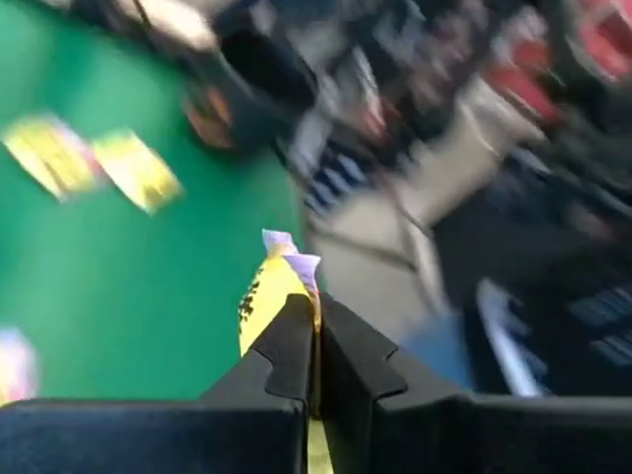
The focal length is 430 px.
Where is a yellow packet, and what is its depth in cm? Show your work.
Pixel: (136, 169)
Endpoints: (108, 137), (165, 202)
Size in the image = sqrt((165 - 108)**2 + (202 - 137)**2) = 86 px
Physical size ~ 10.6 cm
Depth = focal length * physical size / size in the image = 430 * 10.6 / 86 = 53.0 cm
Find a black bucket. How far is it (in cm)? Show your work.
Pixel: (253, 112)
Endpoints: (218, 49), (277, 135)
Size in the image = sqrt((277 - 218)**2 + (135 - 49)**2) = 104 px
Physical size ~ 12.0 cm
Depth = focal length * physical size / size in the image = 430 * 12.0 / 104 = 49.6 cm
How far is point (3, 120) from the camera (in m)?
0.449
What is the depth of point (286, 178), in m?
0.673
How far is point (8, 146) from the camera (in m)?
0.437
